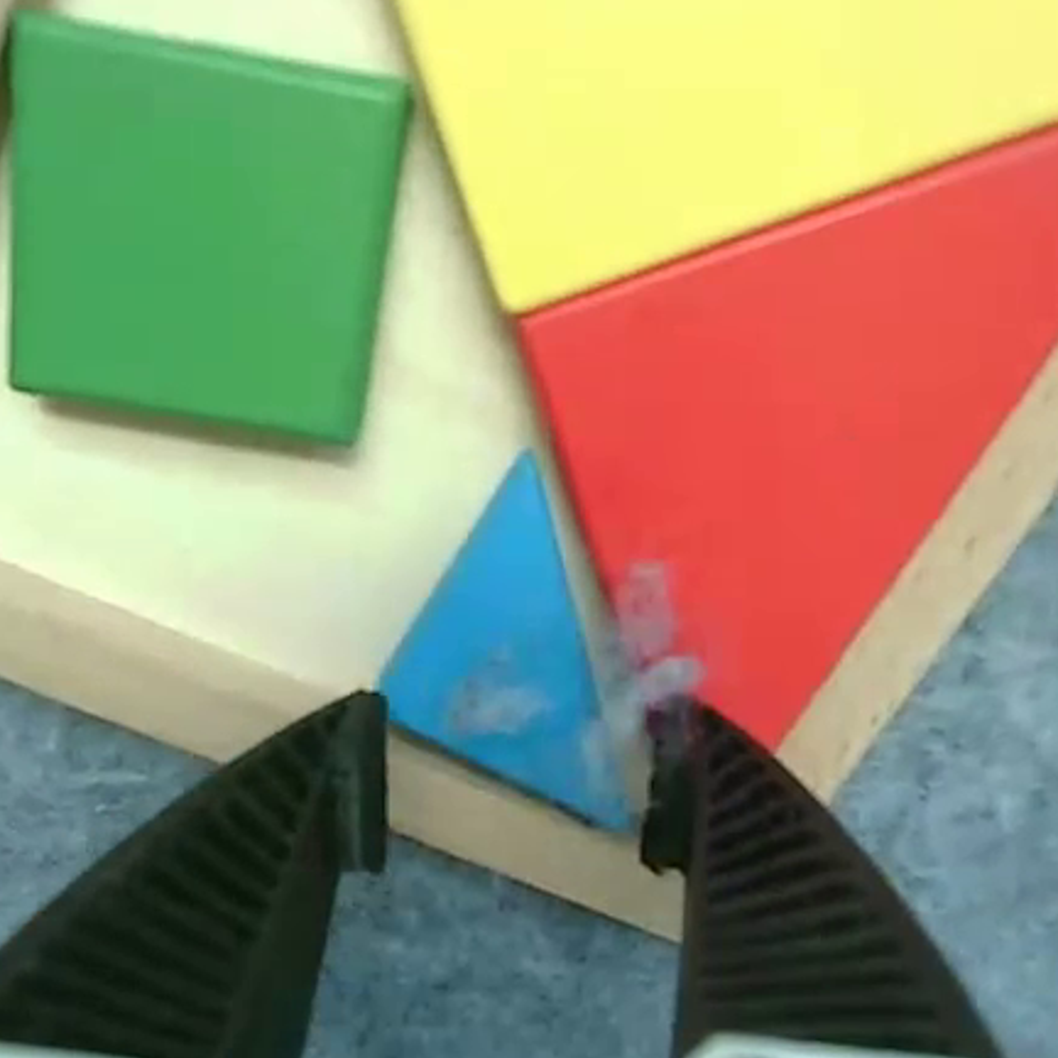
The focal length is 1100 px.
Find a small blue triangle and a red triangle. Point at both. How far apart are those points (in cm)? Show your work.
Small blue triangle: pixel (493, 655), depth ≈ 12.4 cm
Red triangle: pixel (821, 422), depth ≈ 11.1 cm
Gap across the image ≈ 4.1 cm
Depth gap = 12.4 - 11.1 = 1.3 cm
Total distance = sqrt(gap across the image^2 + depth gap^2) = sqrt(4.1^2 + 1.3^2) = 4.3 cm
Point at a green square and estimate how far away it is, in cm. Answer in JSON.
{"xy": [204, 228], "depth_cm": 10.4}
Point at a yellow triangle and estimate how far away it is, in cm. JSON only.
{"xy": [748, 79], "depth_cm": 9.9}
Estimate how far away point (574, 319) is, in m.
0.11
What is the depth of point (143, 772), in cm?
13.8
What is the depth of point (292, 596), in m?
0.13
